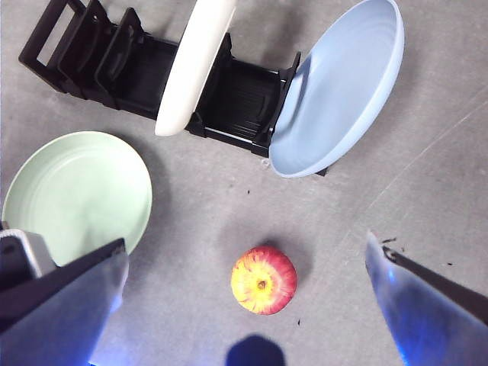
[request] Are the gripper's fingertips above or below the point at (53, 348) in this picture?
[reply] In the picture, the gripper's fingertips are above the point at (53, 348).
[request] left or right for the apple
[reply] Hmm, right.
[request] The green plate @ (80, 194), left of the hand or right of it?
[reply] The answer is left.
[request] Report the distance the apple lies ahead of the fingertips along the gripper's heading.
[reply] About 179 mm along the axis.
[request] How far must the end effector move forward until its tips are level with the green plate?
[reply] That'd be 304 mm.
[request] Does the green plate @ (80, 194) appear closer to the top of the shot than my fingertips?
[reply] Yes.
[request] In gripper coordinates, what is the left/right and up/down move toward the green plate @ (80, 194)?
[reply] Move 223 mm left and 107 mm down.
